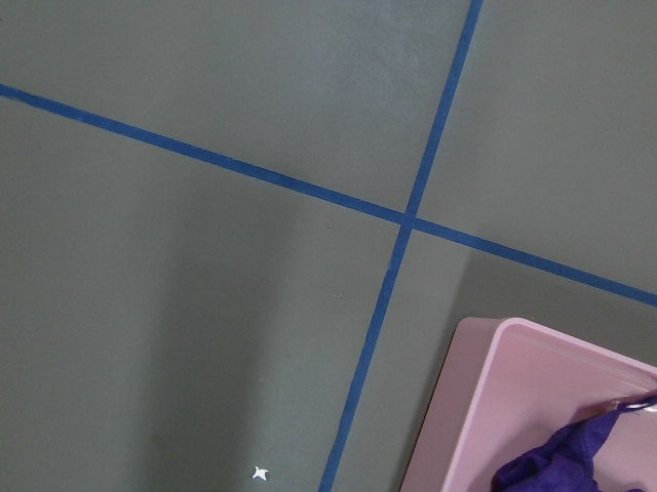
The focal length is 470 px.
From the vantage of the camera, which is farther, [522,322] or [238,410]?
[238,410]

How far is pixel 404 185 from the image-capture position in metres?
0.405

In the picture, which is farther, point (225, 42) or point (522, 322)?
point (225, 42)

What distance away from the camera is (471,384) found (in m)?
0.313

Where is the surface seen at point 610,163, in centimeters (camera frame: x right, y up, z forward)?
(24.4, 7.1, 41.2)

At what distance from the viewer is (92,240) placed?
0.394 m

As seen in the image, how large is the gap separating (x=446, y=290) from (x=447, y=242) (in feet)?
0.135

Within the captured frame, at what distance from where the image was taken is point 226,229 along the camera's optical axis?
398mm

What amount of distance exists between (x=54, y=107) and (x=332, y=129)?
233 mm

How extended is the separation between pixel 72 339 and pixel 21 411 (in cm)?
7.2

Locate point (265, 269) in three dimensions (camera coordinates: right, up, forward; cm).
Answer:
(-5.4, -2.1, 39.8)

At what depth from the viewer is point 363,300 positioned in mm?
401

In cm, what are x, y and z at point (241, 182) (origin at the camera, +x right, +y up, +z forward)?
(-7.4, 5.2, 40.0)

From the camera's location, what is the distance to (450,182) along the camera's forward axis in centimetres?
40.7

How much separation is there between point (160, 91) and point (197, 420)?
0.910 ft

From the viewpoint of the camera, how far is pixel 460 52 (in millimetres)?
411

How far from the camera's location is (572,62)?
0.415 m

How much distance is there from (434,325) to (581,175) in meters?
0.182

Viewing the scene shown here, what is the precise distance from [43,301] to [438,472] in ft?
1.096

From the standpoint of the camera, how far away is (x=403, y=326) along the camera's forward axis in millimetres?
401
